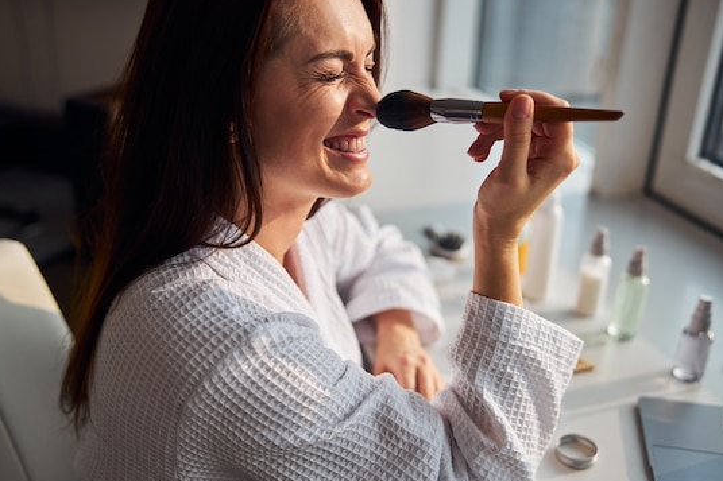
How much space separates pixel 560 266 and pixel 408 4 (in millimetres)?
1066

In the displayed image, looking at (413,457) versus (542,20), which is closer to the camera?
(413,457)

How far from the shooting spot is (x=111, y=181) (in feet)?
2.58

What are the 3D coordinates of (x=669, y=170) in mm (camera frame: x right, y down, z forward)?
(623, -142, 1484)

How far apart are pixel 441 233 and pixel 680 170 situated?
542mm

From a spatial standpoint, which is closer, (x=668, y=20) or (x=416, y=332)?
(x=416, y=332)

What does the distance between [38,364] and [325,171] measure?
428mm

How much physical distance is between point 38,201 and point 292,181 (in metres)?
1.96

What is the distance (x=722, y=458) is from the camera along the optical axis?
75 cm

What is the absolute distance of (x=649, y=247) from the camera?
129 centimetres

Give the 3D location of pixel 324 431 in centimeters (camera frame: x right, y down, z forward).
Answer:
(-3, 17, 63)

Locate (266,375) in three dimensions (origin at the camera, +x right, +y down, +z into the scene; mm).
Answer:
(-81, 115, 619)

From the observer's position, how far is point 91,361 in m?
0.76

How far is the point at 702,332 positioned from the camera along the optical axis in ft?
2.88

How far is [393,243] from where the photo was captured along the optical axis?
114 cm

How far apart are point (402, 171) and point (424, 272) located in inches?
22.2

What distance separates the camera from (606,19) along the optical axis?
1.71 m

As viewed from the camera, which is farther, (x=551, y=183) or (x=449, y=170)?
(x=449, y=170)

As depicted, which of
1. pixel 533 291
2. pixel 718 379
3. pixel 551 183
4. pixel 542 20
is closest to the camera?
pixel 551 183

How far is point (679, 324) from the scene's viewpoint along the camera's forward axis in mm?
1032

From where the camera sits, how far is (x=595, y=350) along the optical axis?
0.96 metres

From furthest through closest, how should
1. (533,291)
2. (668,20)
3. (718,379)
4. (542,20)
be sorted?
(542,20) > (668,20) > (533,291) > (718,379)

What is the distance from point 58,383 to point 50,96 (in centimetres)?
225
